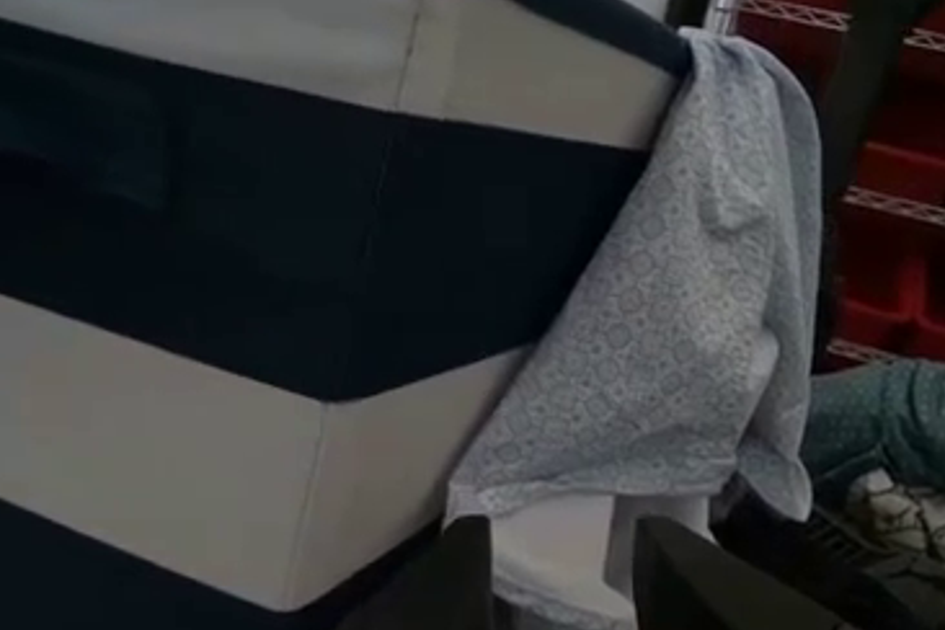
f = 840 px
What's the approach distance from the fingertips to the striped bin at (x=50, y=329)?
roughly 0.102 metres
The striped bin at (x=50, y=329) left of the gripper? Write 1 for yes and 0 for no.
1
